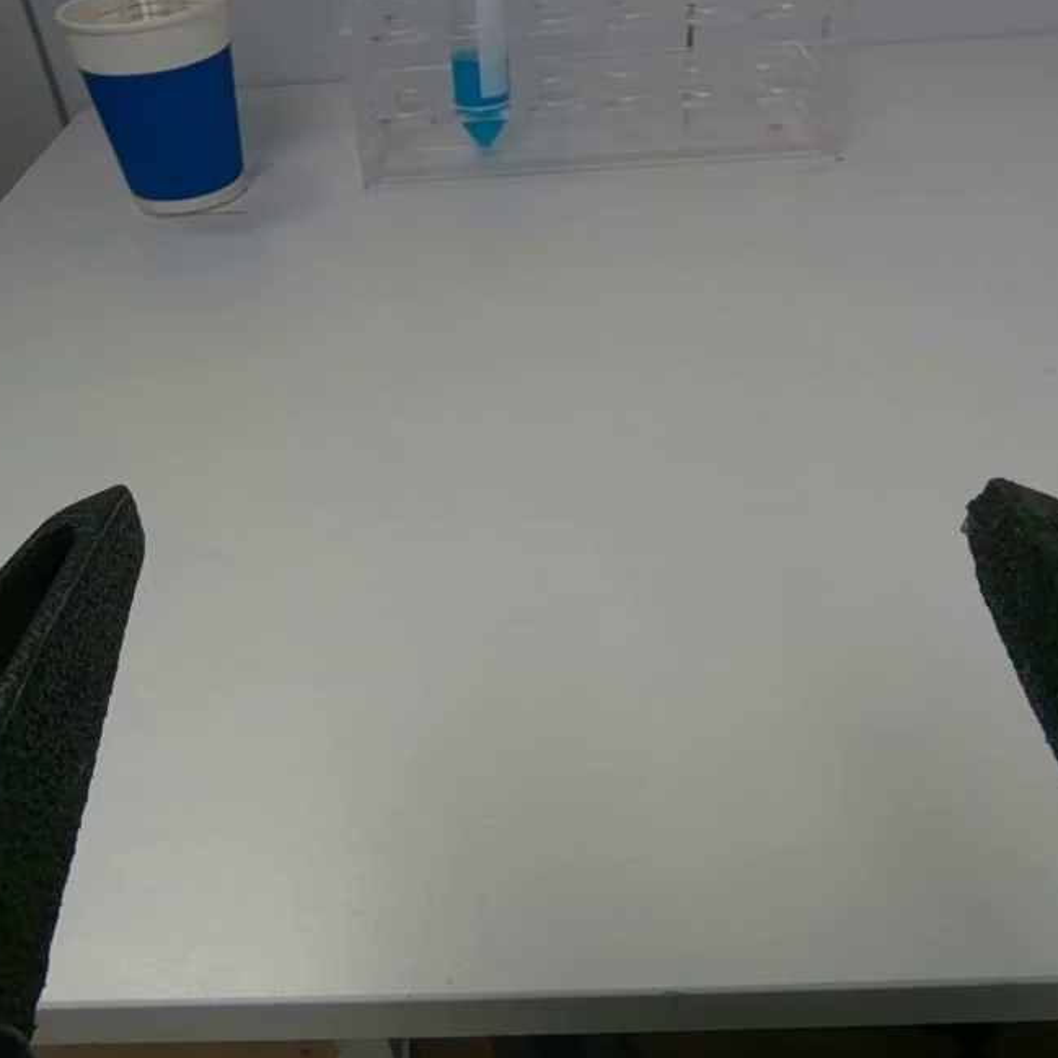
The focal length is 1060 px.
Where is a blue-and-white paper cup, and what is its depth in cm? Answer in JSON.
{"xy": [158, 62], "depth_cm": 46.5}
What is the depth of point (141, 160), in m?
0.50
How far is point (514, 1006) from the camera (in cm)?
21.6
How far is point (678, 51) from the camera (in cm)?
58.7
